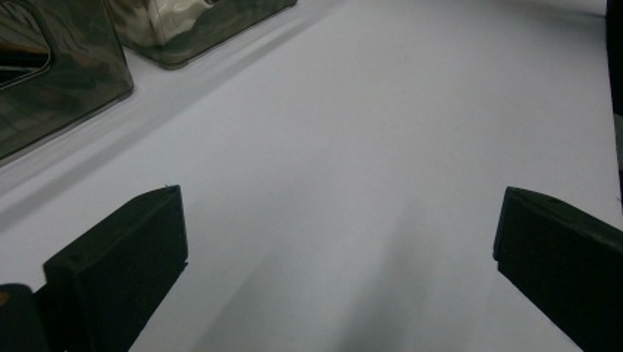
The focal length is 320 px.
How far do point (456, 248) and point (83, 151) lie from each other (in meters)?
0.185

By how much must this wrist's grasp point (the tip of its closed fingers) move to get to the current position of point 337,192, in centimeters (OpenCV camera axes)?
(0.3, 0.1, 4.6)

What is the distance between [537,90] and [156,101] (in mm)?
272

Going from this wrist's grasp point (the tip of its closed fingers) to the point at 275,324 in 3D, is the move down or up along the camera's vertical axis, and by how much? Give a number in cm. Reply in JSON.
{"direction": "down", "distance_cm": 4.8}

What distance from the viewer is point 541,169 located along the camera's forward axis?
18.9cm

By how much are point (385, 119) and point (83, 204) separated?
166mm

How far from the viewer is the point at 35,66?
136 mm

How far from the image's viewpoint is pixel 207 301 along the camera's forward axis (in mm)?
120

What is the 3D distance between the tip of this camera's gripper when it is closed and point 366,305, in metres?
0.048

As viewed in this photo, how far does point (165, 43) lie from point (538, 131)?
246mm

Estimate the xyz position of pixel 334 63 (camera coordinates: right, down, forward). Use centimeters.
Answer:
(1.7, -8.2, 23.1)

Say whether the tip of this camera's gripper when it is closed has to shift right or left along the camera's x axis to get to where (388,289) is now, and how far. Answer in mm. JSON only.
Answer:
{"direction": "right", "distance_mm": 22}

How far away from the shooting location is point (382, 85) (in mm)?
223

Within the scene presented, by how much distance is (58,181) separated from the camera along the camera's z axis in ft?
0.471

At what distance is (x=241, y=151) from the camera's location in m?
0.168

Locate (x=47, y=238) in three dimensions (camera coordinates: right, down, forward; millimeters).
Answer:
(-106, 25, 127)

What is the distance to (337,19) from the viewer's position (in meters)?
0.275

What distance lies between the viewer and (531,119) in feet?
0.721

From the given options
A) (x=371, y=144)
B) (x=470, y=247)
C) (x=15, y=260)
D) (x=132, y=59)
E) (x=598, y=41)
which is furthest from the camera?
(x=598, y=41)

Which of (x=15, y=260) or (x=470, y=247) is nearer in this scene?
(x=15, y=260)

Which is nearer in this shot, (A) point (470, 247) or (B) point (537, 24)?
(A) point (470, 247)

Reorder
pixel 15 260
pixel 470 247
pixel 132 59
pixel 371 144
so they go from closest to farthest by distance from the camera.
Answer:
1. pixel 15 260
2. pixel 470 247
3. pixel 371 144
4. pixel 132 59

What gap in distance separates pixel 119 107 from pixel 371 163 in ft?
0.469

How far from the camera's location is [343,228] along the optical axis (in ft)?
0.483

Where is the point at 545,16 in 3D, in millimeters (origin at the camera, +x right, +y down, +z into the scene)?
(251, -171, 339)

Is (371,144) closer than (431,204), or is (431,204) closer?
(431,204)

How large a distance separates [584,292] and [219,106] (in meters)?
0.178
